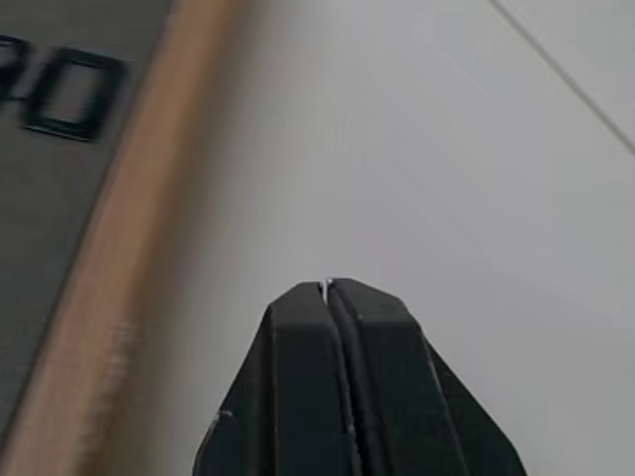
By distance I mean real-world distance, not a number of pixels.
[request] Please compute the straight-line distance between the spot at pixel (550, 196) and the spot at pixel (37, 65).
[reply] 113 millimetres
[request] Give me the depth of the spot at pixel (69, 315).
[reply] 100 millimetres
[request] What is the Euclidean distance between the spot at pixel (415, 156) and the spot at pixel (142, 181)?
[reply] 68 millimetres
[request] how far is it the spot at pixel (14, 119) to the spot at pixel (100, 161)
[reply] 18 millimetres
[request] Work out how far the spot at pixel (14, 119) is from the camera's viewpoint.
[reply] 120 millimetres
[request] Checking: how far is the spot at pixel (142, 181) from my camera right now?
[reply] 117 millimetres
